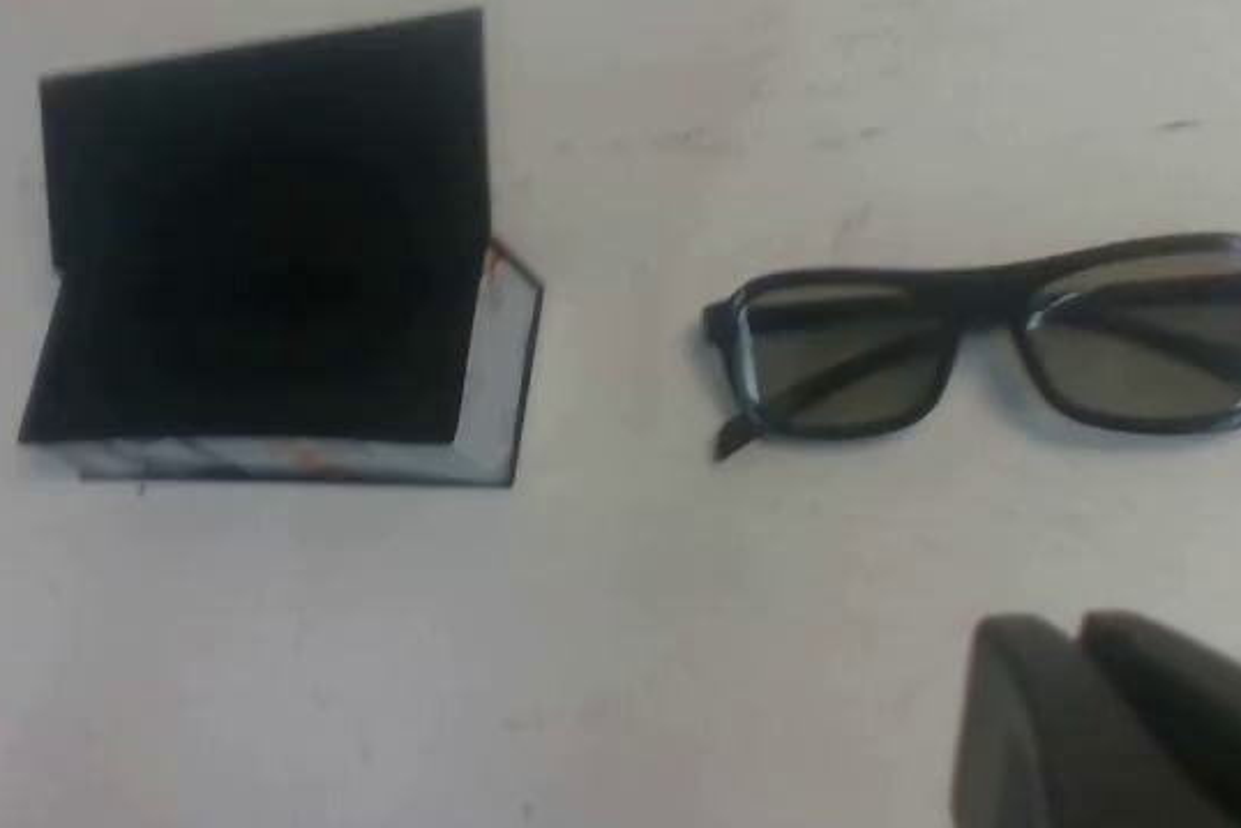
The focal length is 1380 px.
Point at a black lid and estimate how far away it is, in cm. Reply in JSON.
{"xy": [273, 208], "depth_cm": 42.3}
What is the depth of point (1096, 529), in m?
0.329
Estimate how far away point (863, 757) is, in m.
0.334
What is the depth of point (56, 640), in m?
0.455
